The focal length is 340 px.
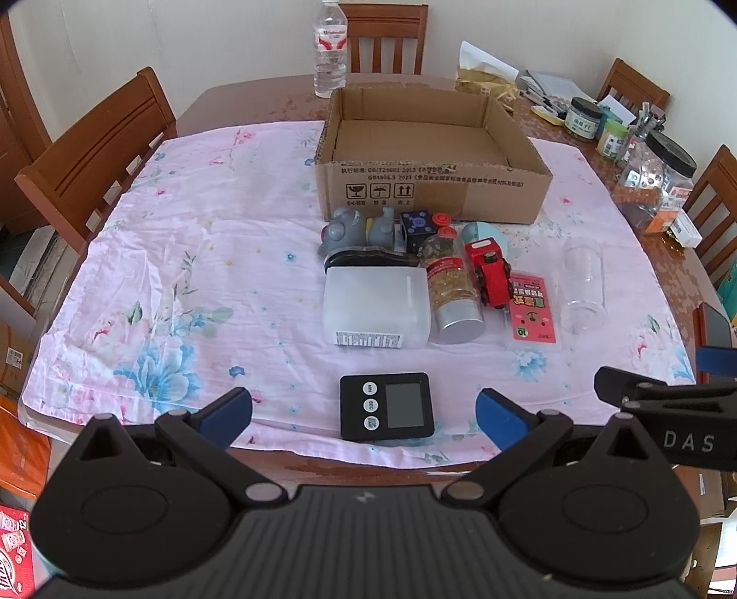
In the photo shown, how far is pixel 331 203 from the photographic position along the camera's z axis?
343mm

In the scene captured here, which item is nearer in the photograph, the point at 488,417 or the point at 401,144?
the point at 488,417

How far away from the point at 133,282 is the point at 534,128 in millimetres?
705

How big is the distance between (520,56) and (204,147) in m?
1.378

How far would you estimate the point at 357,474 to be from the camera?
22.7 cm

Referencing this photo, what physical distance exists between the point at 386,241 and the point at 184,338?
206 mm

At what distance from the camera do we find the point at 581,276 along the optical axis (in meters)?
0.310

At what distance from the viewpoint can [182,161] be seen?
1.468ft

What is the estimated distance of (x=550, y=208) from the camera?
39.2cm

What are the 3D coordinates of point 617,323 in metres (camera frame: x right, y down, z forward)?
(0.272, 0.015, 0.298)

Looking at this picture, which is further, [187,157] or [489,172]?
[187,157]

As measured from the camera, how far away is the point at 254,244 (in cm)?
34.7

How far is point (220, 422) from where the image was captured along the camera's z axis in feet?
0.360

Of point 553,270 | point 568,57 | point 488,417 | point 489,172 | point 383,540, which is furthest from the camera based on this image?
point 568,57

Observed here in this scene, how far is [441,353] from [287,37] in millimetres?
1391

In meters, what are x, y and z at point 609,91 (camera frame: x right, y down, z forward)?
(1.108, -0.990, 1.016)

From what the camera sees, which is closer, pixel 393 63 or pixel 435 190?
pixel 435 190

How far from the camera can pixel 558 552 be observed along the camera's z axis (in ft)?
0.125

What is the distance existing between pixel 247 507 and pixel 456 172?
327 millimetres

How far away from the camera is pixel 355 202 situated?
1.119 ft

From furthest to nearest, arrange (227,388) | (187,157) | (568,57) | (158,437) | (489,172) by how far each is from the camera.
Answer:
(568,57)
(187,157)
(489,172)
(227,388)
(158,437)

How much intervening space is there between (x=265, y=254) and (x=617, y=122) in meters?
0.694

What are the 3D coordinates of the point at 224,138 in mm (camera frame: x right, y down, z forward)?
(-231, -280, 479)
